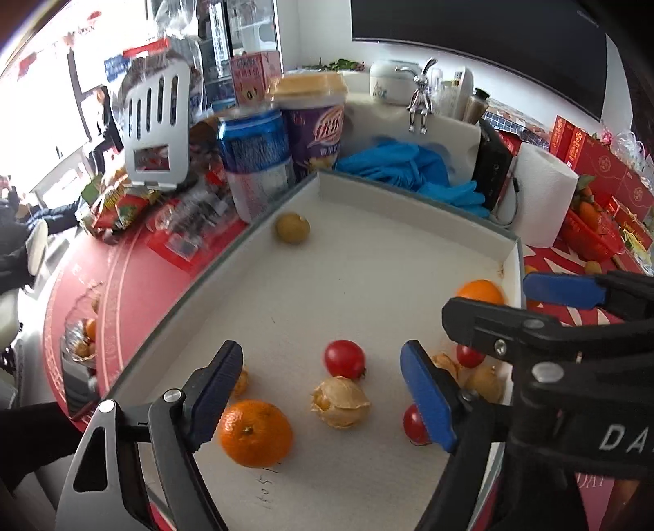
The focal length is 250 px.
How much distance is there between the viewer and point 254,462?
0.305ft

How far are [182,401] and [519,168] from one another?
0.319m

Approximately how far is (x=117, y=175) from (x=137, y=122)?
7.60 inches

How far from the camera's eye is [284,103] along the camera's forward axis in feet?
0.593

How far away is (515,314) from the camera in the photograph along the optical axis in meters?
0.066

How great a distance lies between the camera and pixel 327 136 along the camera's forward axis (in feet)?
0.700

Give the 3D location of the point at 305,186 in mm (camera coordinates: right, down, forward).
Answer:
(-15, -87, 227)

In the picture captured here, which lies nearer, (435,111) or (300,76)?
(300,76)

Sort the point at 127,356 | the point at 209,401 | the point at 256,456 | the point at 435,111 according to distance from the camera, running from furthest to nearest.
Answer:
the point at 435,111 > the point at 127,356 > the point at 256,456 > the point at 209,401

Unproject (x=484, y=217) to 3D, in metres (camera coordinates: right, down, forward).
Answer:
(0.181, -0.068, 0.229)

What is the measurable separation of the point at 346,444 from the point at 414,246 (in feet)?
0.546

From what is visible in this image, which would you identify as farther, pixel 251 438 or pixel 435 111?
pixel 435 111

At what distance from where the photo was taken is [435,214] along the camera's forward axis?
20.5 cm

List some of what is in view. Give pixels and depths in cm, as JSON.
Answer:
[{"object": "smooth yellowish fruit", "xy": [292, 229], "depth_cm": 20.4}, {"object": "glossy cherry tomato", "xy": [344, 358], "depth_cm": 13.1}, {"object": "shallow white tray", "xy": [409, 196], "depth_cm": 21.0}, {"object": "papery husked berry", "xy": [340, 401], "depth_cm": 11.0}, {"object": "dimpled mandarin", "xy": [256, 432], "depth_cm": 9.8}]

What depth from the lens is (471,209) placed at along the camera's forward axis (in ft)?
0.725

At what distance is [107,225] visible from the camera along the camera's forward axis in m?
0.238

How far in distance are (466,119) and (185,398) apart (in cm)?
30.5

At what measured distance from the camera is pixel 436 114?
0.629 ft
